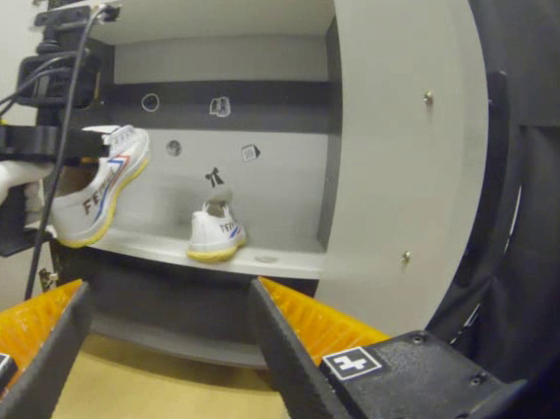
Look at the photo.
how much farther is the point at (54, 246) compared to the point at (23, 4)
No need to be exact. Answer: About 202 mm
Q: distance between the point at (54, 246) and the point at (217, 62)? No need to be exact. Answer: About 559 mm
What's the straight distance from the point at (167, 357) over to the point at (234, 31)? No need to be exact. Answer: About 807 mm
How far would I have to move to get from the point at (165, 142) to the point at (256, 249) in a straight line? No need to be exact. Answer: About 356 mm
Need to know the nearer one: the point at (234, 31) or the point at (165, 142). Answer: The point at (234, 31)
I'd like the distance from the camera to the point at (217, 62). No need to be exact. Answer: About 606 mm
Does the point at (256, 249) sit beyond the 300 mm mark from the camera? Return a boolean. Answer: True
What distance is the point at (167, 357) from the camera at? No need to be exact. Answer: About 579 mm
